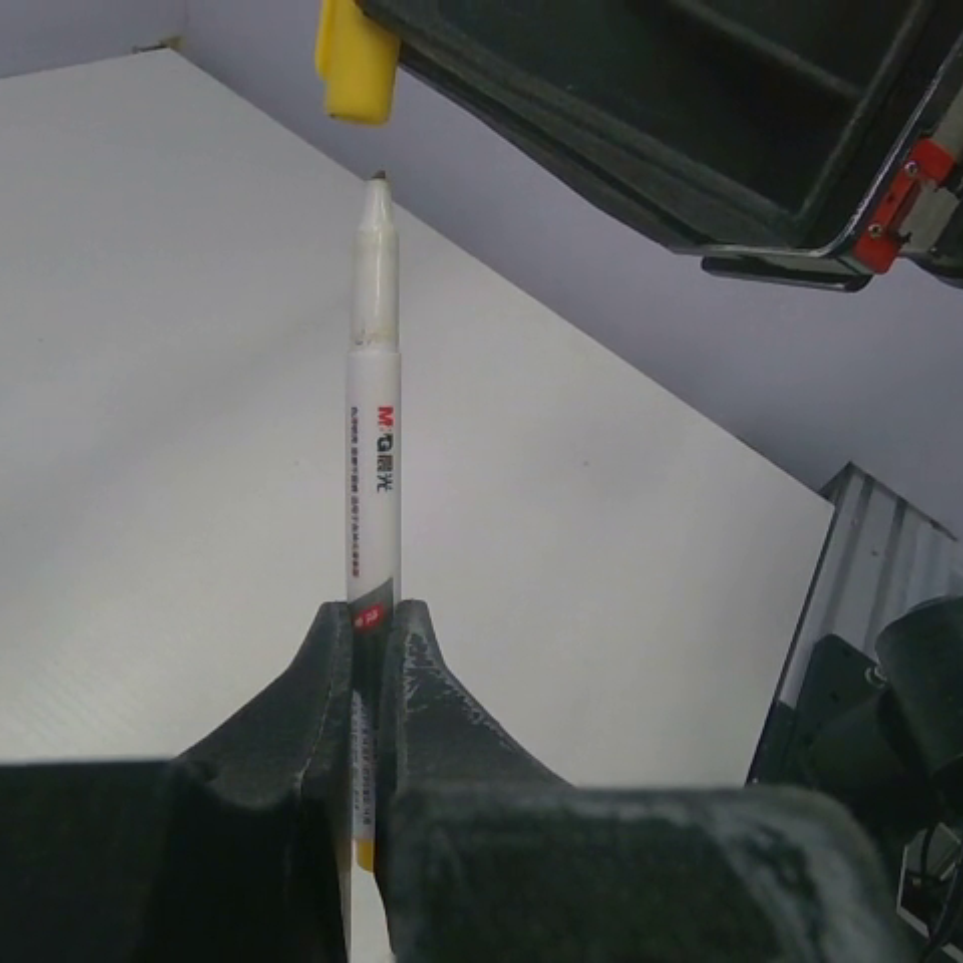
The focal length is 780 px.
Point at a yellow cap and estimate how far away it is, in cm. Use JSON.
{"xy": [356, 55], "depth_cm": 12.6}
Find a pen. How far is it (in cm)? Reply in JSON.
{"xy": [374, 380], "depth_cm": 14.0}
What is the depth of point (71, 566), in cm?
36.3
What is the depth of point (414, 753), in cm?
8.0
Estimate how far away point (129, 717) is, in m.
0.329
